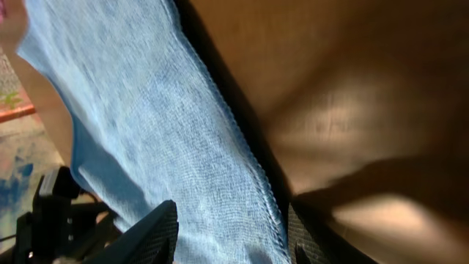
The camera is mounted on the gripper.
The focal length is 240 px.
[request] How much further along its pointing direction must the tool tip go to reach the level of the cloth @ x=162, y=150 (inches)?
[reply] Still 2.3 inches.
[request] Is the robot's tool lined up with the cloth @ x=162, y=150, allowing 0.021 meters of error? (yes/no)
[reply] No.
